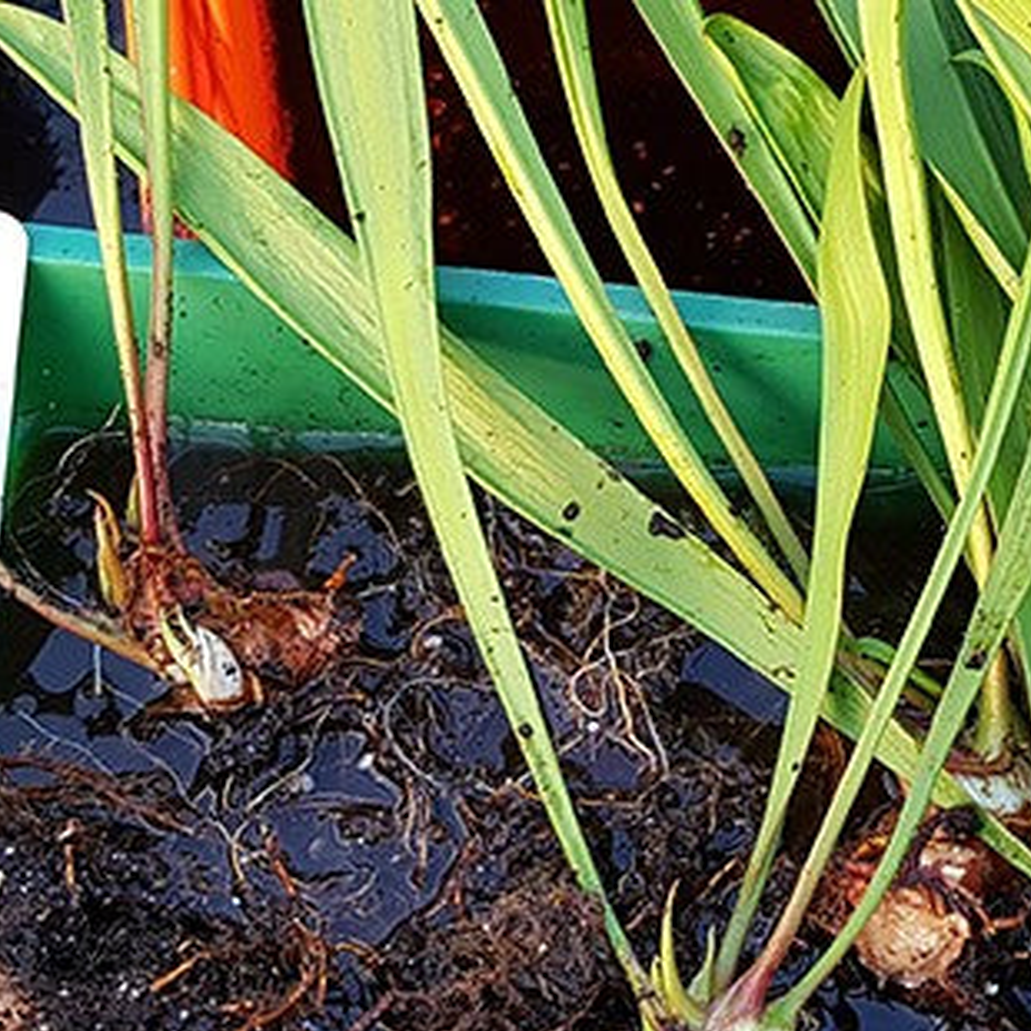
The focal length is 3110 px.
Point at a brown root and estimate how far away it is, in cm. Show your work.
Pixel: (231, 623)
Edges: (111, 590), (340, 656)
Span in the image = √((340 − 111)² + (656 − 590)²) = 238 px
Physical span ≈ 4.6 cm
Depth = focal length × physical span / span in the image = 3110 × 4.6 / 238 = 60.1 cm
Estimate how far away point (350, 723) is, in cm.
60.8
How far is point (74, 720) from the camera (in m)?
0.610
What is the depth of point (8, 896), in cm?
56.0
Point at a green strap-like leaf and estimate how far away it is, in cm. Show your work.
Pixel: (836, 480)
Edges: (723, 979), (863, 88)
Span in the image = √((863 − 723)² + (979 − 88)²) = 902 px
Physical span ≈ 15.2 cm
Depth = focal length × physical span / span in the image = 3110 × 15.2 / 902 = 52.4 cm
